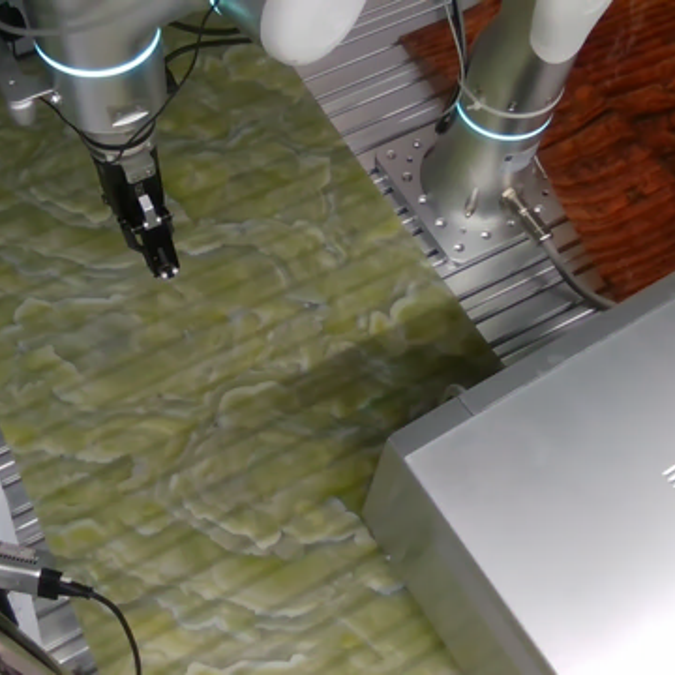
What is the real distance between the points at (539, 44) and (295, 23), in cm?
43.3
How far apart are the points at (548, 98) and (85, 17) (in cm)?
61.1
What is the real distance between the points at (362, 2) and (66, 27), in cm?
22.1
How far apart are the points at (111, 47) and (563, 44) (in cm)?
53.0
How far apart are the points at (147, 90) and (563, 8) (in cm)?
45.0
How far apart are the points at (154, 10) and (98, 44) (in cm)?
5.7
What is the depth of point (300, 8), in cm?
60.6
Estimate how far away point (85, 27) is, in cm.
63.2
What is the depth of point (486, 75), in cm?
101.9
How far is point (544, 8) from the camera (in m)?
0.887
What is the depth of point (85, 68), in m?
0.669
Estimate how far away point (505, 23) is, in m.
0.957
